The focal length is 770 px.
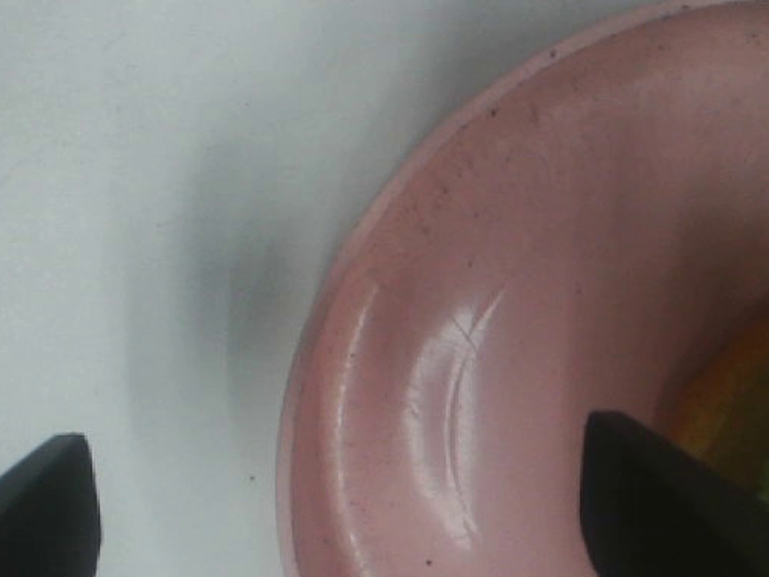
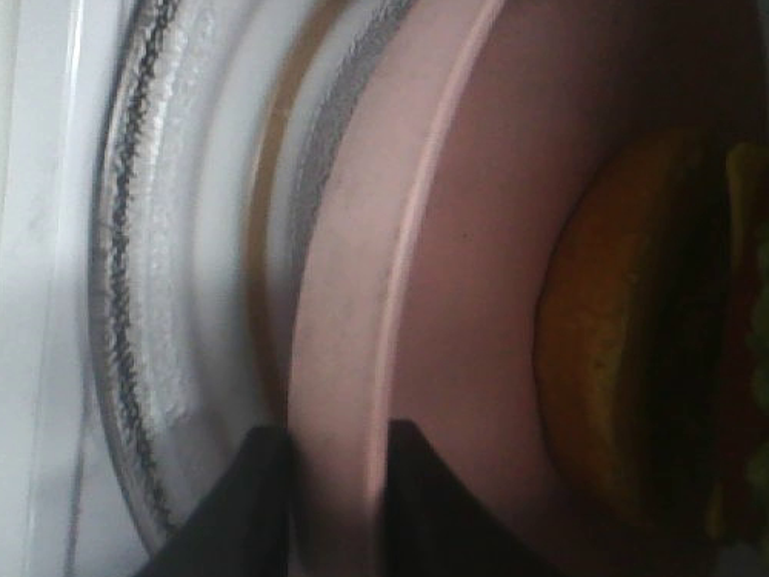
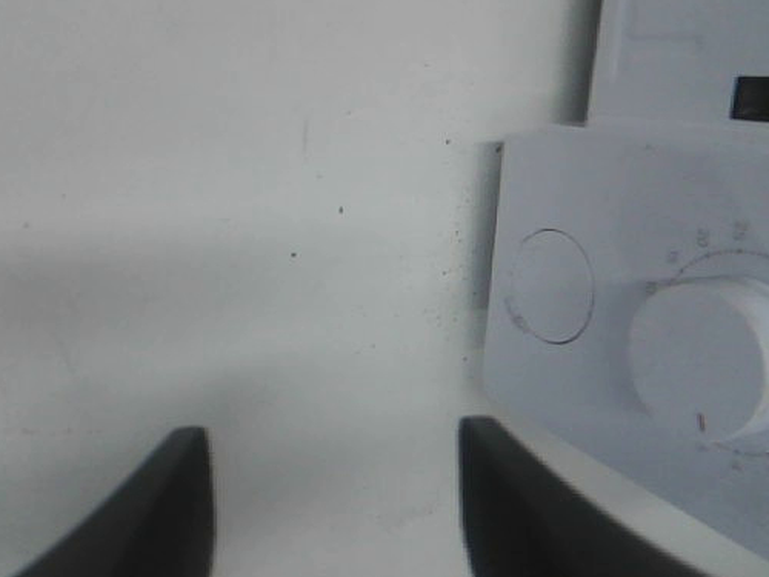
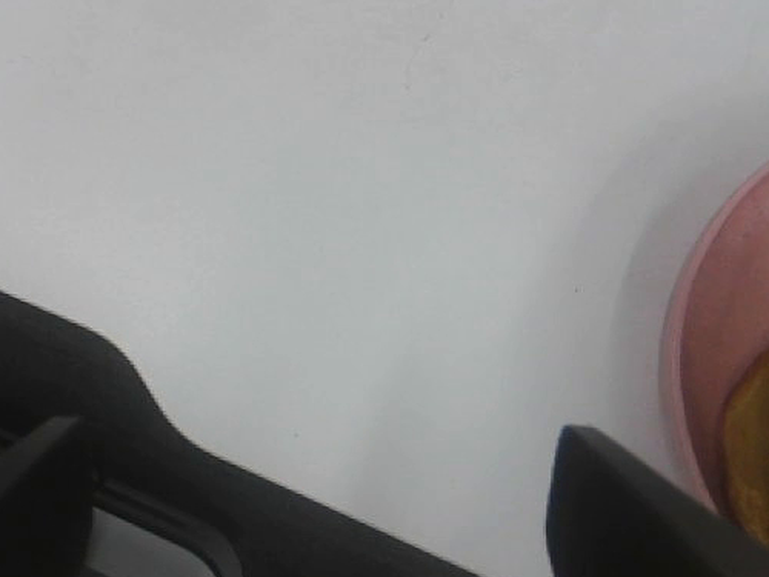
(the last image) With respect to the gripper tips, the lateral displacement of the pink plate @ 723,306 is 144 mm right.
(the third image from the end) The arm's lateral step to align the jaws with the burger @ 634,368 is 63 mm right.
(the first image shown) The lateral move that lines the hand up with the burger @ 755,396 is 93 mm right.
